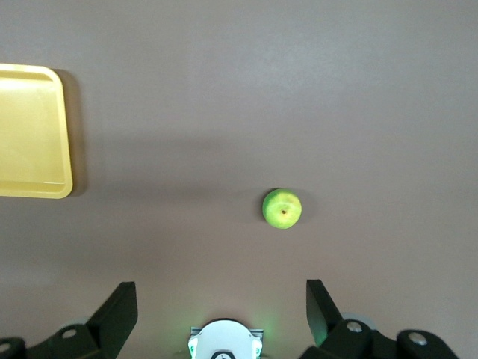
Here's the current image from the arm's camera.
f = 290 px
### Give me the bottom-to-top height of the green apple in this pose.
69 mm

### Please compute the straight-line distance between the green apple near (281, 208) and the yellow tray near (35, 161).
536 mm

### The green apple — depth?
577 mm

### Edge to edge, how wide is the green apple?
80 mm

